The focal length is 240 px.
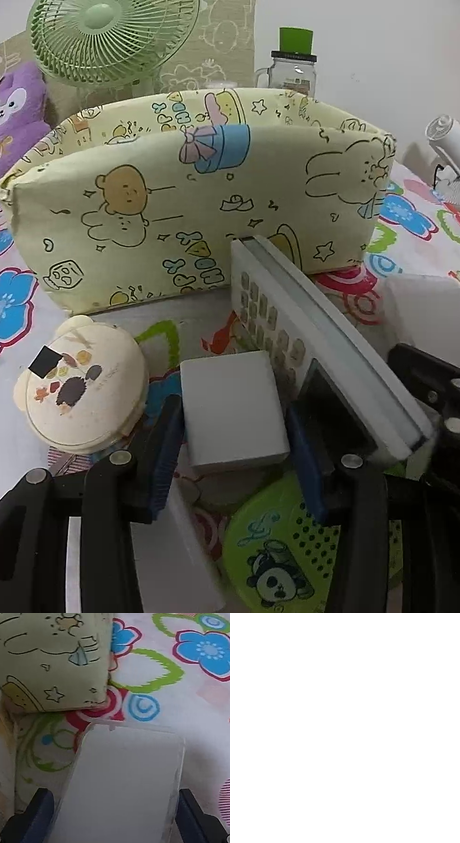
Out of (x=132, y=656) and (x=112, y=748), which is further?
(x=132, y=656)

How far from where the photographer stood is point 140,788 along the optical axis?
0.338ft

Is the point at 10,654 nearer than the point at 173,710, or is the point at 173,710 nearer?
the point at 10,654

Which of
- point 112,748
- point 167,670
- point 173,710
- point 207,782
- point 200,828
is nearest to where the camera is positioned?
point 200,828

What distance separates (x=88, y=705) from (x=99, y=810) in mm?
88

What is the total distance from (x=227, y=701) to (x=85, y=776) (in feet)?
0.430

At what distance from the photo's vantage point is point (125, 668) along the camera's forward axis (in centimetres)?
20.7

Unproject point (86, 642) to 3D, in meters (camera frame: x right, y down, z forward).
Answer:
(-0.016, -0.047, 0.123)

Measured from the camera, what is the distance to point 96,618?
4.72 inches

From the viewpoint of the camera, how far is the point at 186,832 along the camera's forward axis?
8.5 centimetres

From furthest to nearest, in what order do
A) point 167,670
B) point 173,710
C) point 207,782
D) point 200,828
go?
point 167,670, point 173,710, point 207,782, point 200,828

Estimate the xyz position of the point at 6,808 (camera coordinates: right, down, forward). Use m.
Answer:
(-0.066, 0.048, 0.127)

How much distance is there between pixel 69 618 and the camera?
0.110 m

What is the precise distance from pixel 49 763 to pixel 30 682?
0.184 feet

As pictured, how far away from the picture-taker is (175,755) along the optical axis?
0.367ft

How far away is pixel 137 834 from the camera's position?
9.2 cm

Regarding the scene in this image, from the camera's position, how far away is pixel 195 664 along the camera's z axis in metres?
0.204

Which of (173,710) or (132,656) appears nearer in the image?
(173,710)

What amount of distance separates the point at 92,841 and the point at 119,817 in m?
0.016

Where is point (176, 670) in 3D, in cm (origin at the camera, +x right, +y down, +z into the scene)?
(5.5, -5.1, 20.1)

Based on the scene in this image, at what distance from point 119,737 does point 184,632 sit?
0.176m

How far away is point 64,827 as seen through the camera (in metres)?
0.097
